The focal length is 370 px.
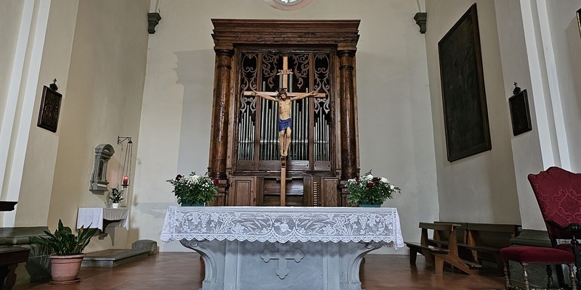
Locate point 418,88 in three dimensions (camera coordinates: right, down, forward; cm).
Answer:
(247, -109, 708)

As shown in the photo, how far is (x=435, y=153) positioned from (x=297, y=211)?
4574mm

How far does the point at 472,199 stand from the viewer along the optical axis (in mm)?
5492

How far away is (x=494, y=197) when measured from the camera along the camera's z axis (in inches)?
194

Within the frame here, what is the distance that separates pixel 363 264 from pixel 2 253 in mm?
4029

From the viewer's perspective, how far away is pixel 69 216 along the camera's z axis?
4793 millimetres

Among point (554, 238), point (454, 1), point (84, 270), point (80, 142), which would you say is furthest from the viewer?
point (454, 1)

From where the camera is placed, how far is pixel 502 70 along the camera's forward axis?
4246mm

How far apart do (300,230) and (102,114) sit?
4144mm

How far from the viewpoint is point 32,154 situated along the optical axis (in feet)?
12.1

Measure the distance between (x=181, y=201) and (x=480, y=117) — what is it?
13.9 feet

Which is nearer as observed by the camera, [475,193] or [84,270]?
[84,270]

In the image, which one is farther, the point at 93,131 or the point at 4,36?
the point at 93,131

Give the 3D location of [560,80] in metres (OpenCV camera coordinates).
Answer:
(2.59, -0.62, 3.53)

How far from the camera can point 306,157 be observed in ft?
18.5

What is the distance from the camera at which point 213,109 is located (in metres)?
5.64

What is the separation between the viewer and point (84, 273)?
4062 mm

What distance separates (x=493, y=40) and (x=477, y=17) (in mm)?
643

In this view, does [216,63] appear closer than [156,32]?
Yes

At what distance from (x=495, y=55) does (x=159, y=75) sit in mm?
5758

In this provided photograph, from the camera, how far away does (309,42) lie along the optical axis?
593cm

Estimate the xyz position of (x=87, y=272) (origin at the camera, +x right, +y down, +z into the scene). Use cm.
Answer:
(-227, 144, 411)

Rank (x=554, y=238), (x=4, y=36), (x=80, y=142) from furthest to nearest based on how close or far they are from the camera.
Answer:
1. (x=80, y=142)
2. (x=4, y=36)
3. (x=554, y=238)
